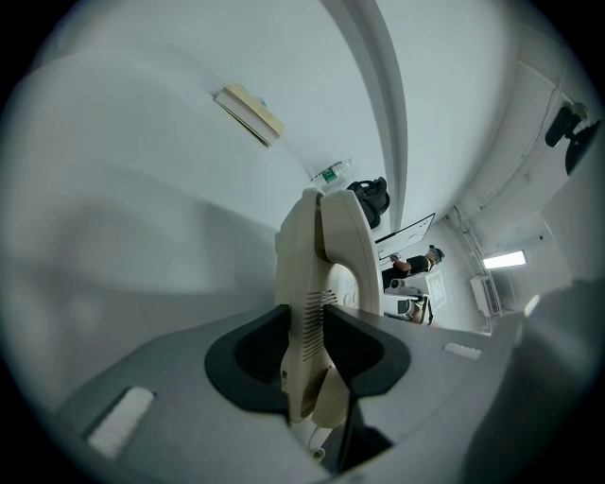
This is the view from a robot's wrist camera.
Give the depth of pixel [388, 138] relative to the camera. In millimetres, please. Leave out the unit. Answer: 893
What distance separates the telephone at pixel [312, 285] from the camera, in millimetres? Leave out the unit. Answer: 100
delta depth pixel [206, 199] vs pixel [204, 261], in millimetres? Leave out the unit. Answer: 28
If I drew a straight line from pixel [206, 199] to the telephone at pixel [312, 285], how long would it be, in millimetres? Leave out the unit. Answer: 163
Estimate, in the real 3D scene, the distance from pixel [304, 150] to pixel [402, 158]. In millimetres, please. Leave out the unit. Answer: 882
